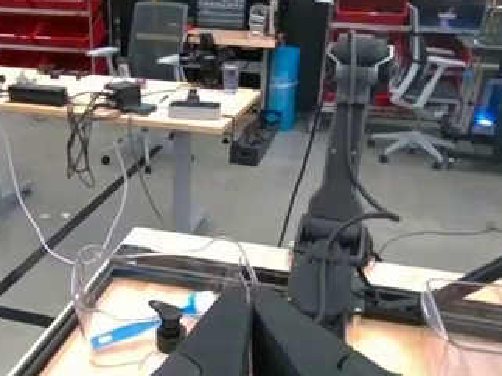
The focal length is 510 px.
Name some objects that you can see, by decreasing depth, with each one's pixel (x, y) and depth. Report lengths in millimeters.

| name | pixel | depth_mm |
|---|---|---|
| red storage bin | [62, 31] | 4812 |
| blue barrel | [282, 89] | 4388 |
| office chair | [418, 87] | 3885 |
| office chair | [159, 28] | 3507 |

